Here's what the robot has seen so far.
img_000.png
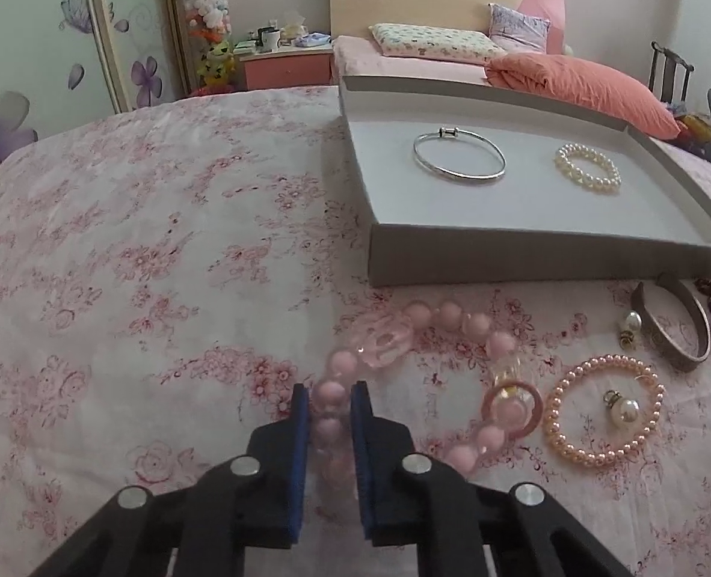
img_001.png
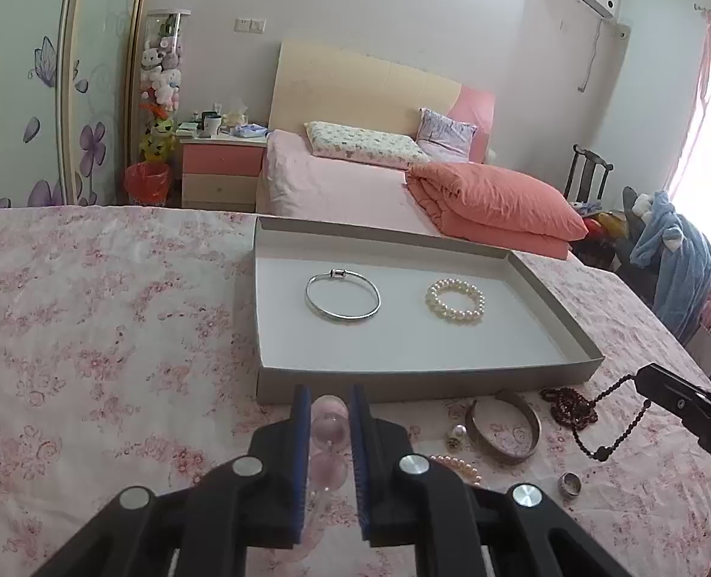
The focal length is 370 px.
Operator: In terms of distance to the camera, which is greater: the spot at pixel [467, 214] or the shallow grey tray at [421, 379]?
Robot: The spot at pixel [467, 214] is farther.
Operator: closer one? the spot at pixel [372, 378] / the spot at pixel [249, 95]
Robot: Looks like the spot at pixel [372, 378].
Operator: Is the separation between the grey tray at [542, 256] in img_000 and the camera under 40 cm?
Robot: yep
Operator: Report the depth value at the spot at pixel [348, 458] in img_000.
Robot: Around 11.2 cm.
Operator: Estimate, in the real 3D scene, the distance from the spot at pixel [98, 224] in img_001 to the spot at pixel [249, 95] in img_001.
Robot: It comes to 195.8 cm.
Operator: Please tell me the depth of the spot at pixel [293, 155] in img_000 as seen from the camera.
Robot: 24.3 cm or so.
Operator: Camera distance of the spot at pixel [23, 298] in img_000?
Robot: 15.2 cm from the camera.
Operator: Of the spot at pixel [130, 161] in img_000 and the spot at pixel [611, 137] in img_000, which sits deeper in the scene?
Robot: The spot at pixel [611, 137] in img_000 is farther.
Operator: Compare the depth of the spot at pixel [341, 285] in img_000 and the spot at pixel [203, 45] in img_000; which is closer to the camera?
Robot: I'd say the spot at pixel [341, 285] in img_000.
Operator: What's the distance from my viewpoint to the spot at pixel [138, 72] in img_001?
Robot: Around 155.5 cm.
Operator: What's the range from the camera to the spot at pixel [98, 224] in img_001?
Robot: Maybe 34.9 cm.
